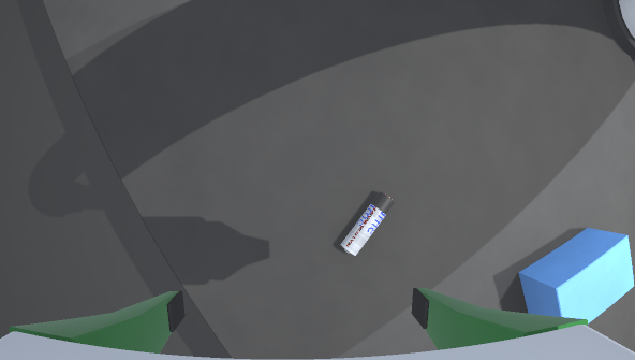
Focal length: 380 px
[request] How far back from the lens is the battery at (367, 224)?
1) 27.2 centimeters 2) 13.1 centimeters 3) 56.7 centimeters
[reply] 1) 27.2 centimeters
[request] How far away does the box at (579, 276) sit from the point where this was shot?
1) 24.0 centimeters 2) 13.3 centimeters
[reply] 1) 24.0 centimeters
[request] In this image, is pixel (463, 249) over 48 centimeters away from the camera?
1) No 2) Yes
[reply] 1) No
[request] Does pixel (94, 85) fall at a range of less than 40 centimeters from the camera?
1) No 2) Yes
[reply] 2) Yes
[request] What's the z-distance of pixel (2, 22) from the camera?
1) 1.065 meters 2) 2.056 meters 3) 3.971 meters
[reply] 1) 1.065 meters
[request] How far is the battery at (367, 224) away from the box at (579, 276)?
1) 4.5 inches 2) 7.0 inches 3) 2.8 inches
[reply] 2) 7.0 inches
